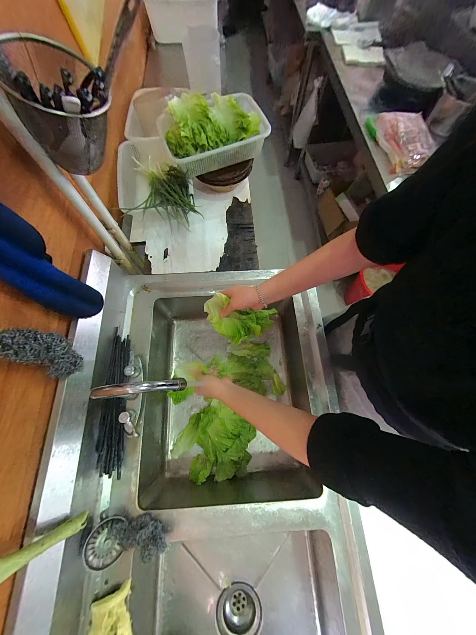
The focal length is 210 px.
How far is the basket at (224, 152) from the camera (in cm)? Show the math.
Endpoints: (165, 150), (267, 118)
Actual size ≈ 31.6 cm
Size in pixels = √((267 − 165)² + (150 − 118)²) = 107 px
Distance = focal length × actual size ÷ size in pixels = 210 × 31.6 ÷ 107 = 62.0 cm
